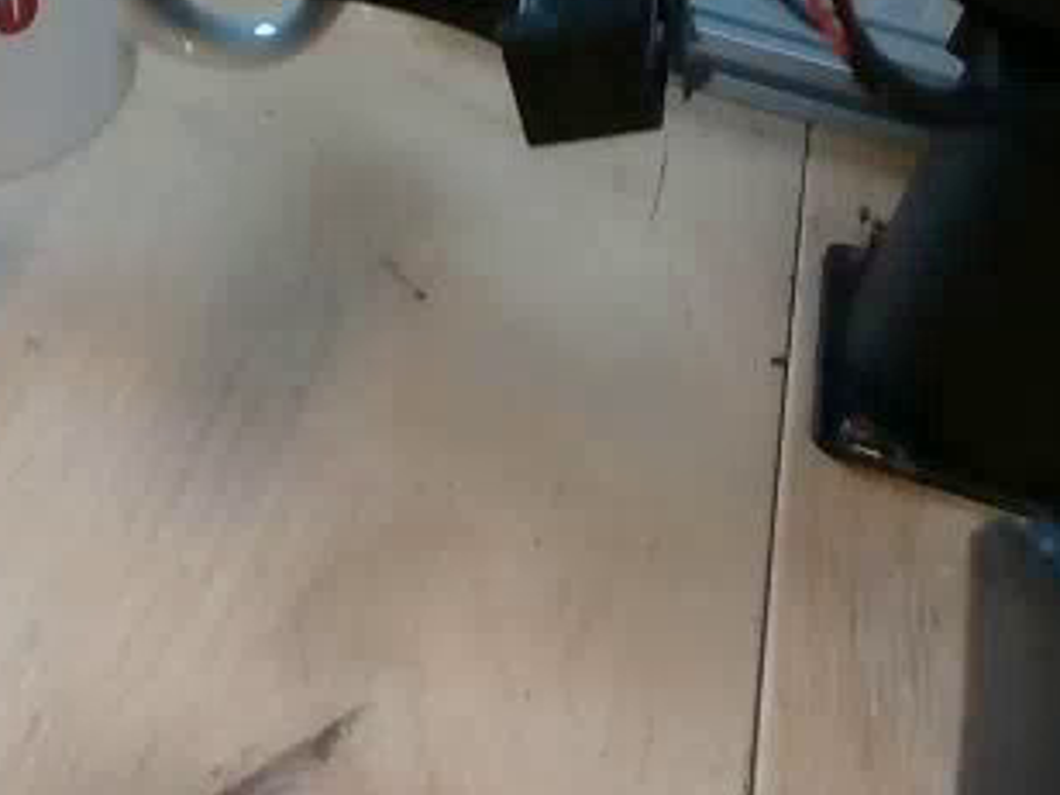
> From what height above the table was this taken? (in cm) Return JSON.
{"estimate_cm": 31}
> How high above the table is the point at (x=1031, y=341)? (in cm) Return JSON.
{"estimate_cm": 4}
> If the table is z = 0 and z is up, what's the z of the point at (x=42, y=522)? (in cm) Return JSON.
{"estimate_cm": 0}
